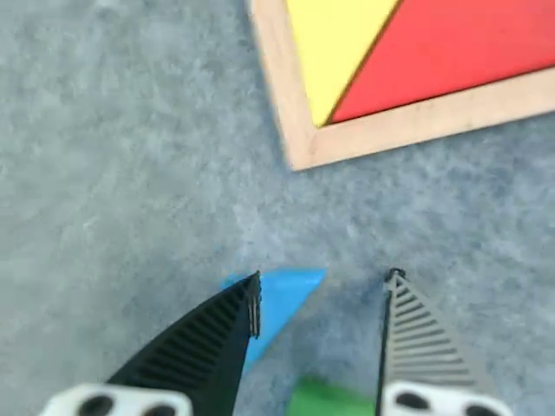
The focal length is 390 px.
1. Which of these two is further from the camera: the spot at pixel (551, 77), the spot at pixel (43, 256)? Reply in plain English.
From the camera's viewpoint, the farther of the spot at pixel (551, 77) and the spot at pixel (43, 256) is the spot at pixel (43, 256).
2. Hey, which is nearer the camera, the spot at pixel (115, 310) or the spot at pixel (308, 173)? Reply in plain English.
Comparing the spot at pixel (115, 310) with the spot at pixel (308, 173), the nearer to the camera is the spot at pixel (308, 173).
3. how far away is the spot at pixel (358, 395) from the camera in this shot
No need to be exact. Reply in plain English.
Looking through the camera, the spot at pixel (358, 395) is about 0.14 metres away.
4. Estimate how far the spot at pixel (308, 173) lies from the spot at pixel (208, 18) in the physical scene. No need to be exact. Reply in plain English.
As the crow flies, the spot at pixel (208, 18) to the spot at pixel (308, 173) is 0.05 metres.
5. what is distance of the spot at pixel (208, 18) to the camera
No need to be exact. Reply in plain English.
The spot at pixel (208, 18) sits 0.11 metres from the camera.
6. So how far is the spot at pixel (43, 256) from the spot at pixel (219, 106)? No need to be exact. Reply in plain English.
The 3D distance between the spot at pixel (43, 256) and the spot at pixel (219, 106) comes to 0.10 metres.
7. Checking: how far is the spot at pixel (219, 106) from my camera right now? No need to be exact. Reply in plain English.
Looking through the camera, the spot at pixel (219, 106) is about 0.12 metres away.
